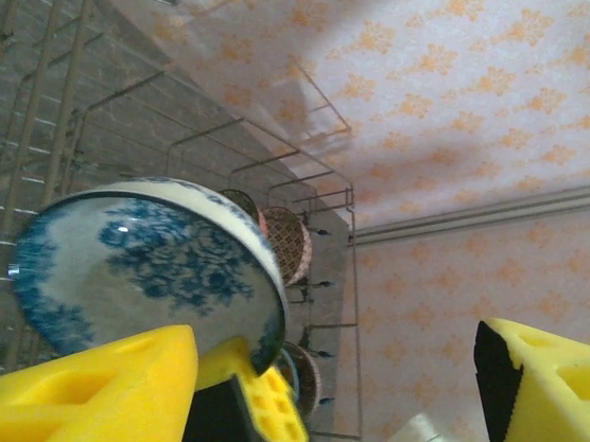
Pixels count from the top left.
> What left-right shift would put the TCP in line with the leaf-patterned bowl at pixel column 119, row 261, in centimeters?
Looks like 11.2 cm to the left.
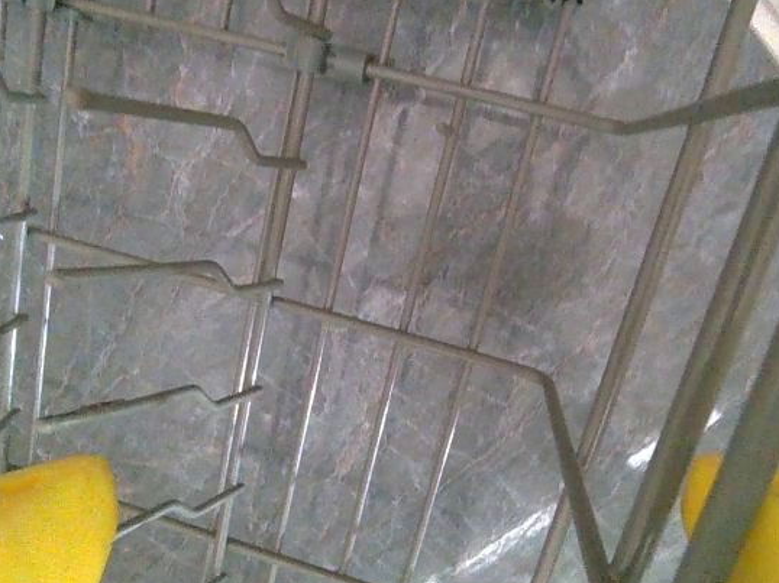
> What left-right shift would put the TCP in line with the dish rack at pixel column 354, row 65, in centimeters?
Looks like 1.5 cm to the left.
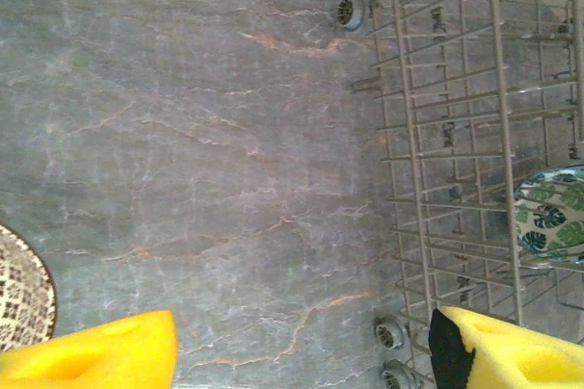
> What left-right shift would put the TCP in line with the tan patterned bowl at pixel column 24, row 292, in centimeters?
Looks like 16.5 cm to the left.
